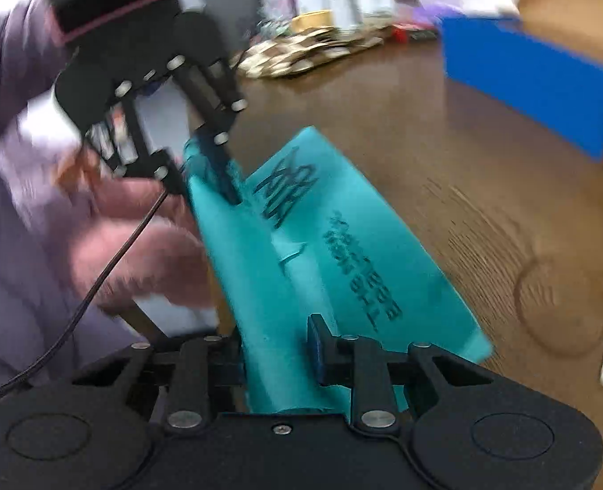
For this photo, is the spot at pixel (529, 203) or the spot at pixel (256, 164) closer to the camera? the spot at pixel (529, 203)
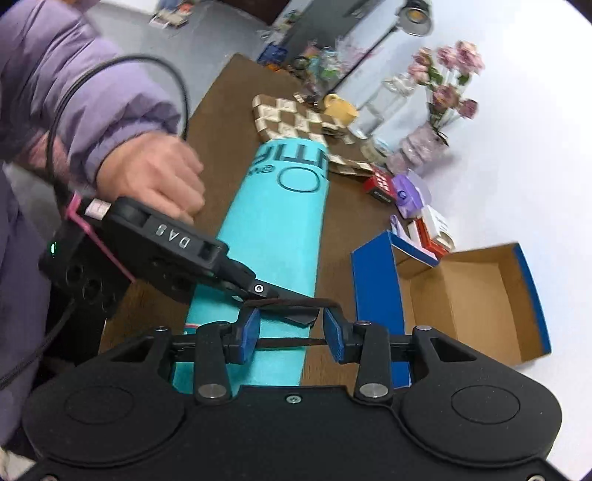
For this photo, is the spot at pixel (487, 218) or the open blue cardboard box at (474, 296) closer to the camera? the open blue cardboard box at (474, 296)
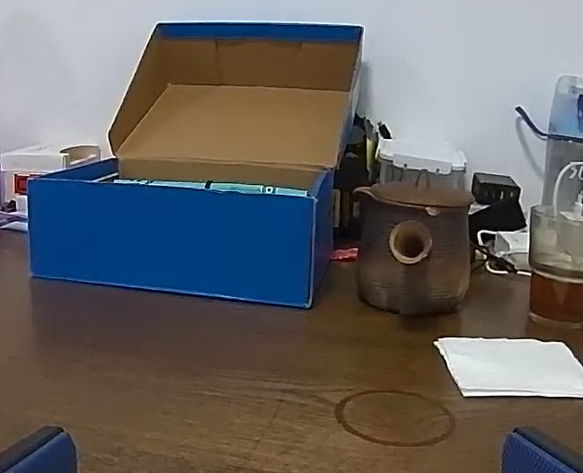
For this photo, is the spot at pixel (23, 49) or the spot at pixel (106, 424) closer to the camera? the spot at pixel (106, 424)
